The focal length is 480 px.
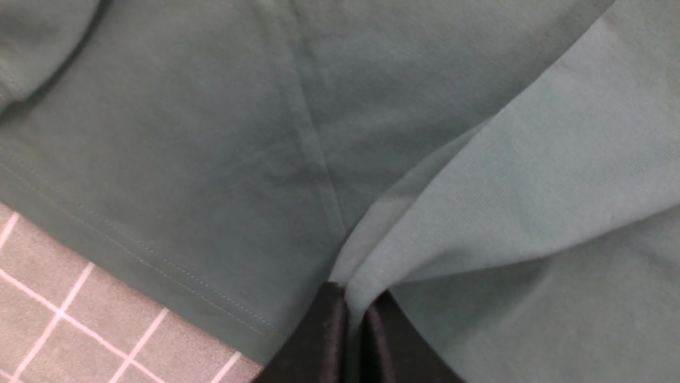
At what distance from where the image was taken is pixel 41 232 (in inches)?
8.26

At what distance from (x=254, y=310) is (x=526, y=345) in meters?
0.117

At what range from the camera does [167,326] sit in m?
0.221

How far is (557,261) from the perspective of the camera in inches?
7.65

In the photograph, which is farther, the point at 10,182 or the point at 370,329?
the point at 10,182

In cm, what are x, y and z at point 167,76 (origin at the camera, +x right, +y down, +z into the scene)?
(-6.7, -4.6, 18.3)

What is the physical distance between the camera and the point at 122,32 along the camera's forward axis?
0.179m

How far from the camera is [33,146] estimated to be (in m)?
0.195

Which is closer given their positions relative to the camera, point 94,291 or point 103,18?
point 103,18

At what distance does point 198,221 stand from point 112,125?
0.165 ft

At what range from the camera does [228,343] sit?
0.726 feet

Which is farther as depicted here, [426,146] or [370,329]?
[426,146]

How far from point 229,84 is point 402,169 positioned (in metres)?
0.074

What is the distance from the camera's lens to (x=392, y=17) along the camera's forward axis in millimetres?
175

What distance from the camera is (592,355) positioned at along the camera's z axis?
7.86 inches

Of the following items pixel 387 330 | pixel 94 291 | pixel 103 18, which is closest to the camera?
pixel 387 330

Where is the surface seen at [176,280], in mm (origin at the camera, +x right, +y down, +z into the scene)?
(-74, 37, 212)

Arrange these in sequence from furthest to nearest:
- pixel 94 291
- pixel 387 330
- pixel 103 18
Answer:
pixel 94 291, pixel 103 18, pixel 387 330

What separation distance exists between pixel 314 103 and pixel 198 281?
0.094 metres

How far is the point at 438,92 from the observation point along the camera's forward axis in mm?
177

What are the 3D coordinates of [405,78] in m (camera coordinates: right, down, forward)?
(0.023, -0.044, 0.178)

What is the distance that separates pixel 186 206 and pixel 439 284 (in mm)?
110

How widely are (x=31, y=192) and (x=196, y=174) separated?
7.1 cm
